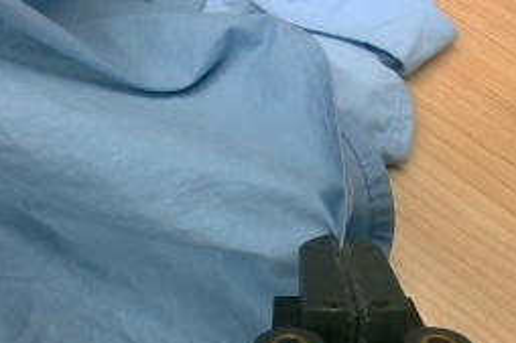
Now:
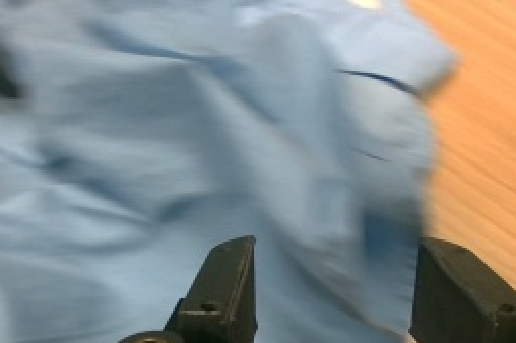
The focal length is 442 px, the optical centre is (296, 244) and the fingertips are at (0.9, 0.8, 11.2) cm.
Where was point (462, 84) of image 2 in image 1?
[459, 49]
